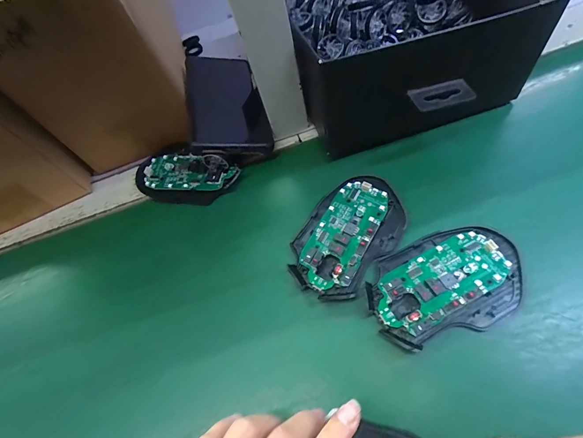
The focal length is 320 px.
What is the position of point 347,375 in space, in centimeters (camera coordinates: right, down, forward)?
(4.2, 11.8, 24.5)

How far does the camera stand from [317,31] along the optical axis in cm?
31.4

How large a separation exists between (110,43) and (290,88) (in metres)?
0.159

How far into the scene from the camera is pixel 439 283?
234 millimetres

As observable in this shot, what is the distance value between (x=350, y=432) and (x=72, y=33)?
0.314 m

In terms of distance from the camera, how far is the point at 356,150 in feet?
1.040

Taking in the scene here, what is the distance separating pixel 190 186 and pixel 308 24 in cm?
19.4

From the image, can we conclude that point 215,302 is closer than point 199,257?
No

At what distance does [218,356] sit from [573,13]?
0.747 m

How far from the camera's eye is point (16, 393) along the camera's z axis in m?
0.546

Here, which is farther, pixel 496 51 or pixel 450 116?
pixel 450 116

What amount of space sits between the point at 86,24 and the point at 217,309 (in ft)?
1.591

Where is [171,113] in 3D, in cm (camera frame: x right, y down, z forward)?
(-17.4, -15.2, 46.8)

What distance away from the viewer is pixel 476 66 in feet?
0.914

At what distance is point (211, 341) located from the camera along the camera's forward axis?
64.3 cm

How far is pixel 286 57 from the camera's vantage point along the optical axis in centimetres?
27.0

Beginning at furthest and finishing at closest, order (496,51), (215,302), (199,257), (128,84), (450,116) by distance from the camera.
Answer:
(215,302), (199,257), (128,84), (450,116), (496,51)

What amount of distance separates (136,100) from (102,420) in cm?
62.5

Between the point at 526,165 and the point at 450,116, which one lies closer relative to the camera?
the point at 450,116

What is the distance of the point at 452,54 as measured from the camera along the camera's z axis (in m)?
0.278

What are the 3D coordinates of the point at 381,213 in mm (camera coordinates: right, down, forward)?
(75, -5, 270)

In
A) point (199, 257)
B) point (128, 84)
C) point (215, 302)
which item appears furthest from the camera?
point (215, 302)

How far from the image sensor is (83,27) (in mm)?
234
